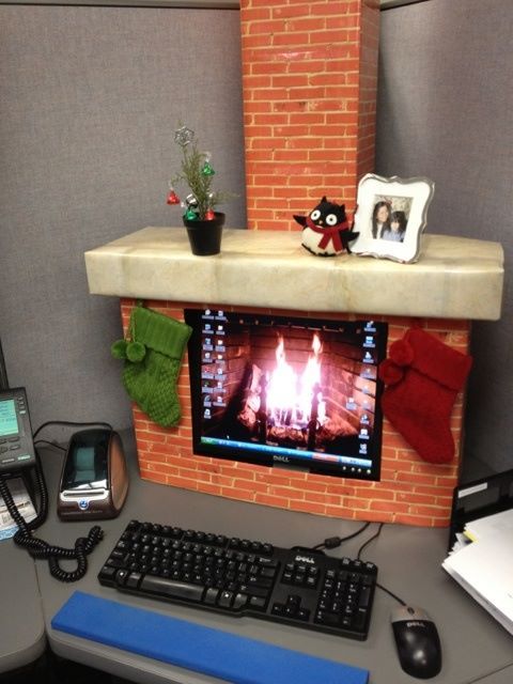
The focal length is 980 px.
check: width of the computer monitor at (288, 391) < 0.7 meters? Reply YES or NO.

YES

check: width of the red knitted stocking at (423, 391) < 0.2 meters? Reply YES or NO.

YES

how big is the red knitted stocking at (423, 391) lengthwise

approximately 0.23 meters

How far is the black keyboard at (244, 578) from me, looking through this camera?

approximately 1.61 meters

Say the depth of the red knitted stocking at (423, 391).

approximately 1.66 meters

